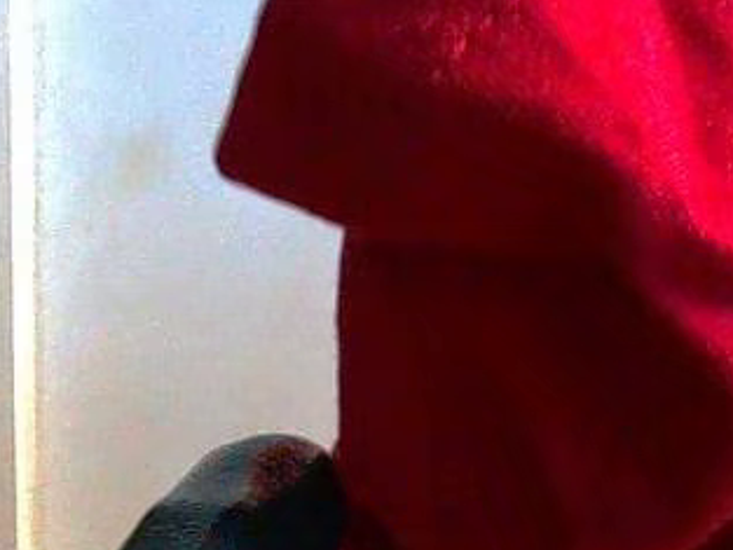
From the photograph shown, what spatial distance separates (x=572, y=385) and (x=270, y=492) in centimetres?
3.1

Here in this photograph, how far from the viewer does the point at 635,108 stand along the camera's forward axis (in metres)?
0.063

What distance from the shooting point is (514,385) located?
2.74 inches

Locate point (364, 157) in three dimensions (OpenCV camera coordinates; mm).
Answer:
(0, -8, 72)

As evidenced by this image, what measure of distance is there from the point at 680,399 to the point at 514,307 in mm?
14

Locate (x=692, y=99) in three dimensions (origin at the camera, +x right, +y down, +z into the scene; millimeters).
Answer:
(23, -13, 68)

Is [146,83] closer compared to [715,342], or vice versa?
[715,342]

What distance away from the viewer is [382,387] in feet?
0.264

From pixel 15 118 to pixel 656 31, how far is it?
239 mm

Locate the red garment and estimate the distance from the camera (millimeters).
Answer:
(670, 293), 59 millimeters

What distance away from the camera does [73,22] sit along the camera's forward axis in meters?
0.278

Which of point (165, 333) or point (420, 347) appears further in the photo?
point (165, 333)

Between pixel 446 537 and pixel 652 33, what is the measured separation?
0.138 feet

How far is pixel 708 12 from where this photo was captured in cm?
6.9

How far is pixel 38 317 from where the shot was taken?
0.282 metres

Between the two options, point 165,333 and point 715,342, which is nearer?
point 715,342

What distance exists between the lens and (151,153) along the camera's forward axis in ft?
0.931

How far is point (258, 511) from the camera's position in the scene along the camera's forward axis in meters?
0.080
